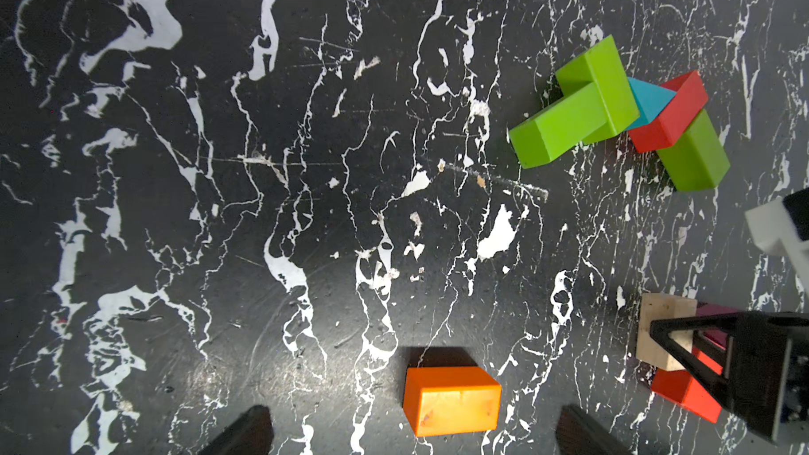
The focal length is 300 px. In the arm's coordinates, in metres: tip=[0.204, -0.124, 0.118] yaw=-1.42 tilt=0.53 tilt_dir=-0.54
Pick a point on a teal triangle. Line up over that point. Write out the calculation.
Teal triangle: pixel (650, 103)
Where the gripper would land: (358, 326)
Offset right in the image ~ 0.217 m
Offset up in the image ~ 0.148 m
Image right, in the arm's axes = (cos(yaw), sin(yaw)) = (cos(-1.42), sin(-1.42)) = (0.150, -0.989)
Image up, in the arm's axes = (-sin(yaw), cos(yaw)) = (0.989, 0.150)
Move = offset right * image right + offset up * image up = 0.217 * (0.150, -0.989) + 0.148 * (0.989, 0.150) = (0.179, -0.192) m
New position = tip + move = (0.204, -0.124) + (0.179, -0.192) = (0.383, -0.316) m
Length of the move = sqrt(0.179**2 + (-0.192)**2) = 0.262 m
Lined up before the move (within 0.02 m)? 0.262 >= 0.02, so no
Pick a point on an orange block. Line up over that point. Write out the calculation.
Orange block: pixel (450, 402)
Where the gripper would land: (358, 326)
Offset right in the image ~ 0.051 m
Offset up in the image ~ -0.042 m
Image right, in the arm's axes = (cos(yaw), sin(yaw)) = (cos(-1.42), sin(-1.42)) = (0.150, -0.989)
Image up, in the arm's axes = (-sin(yaw), cos(yaw)) = (0.989, 0.150)
Move = offset right * image right + offset up * image up = 0.051 * (0.150, -0.989) + (-0.042) * (0.989, 0.150) = (-0.034, -0.057) m
New position = tip + move = (0.204, -0.124) + (-0.034, -0.057) = (0.170, -0.181) m
Length of the move = sqrt((-0.034)**2 + (-0.057)**2) = 0.066 m
Lined up before the move (within 0.02 m)? 0.066 >= 0.02, so no
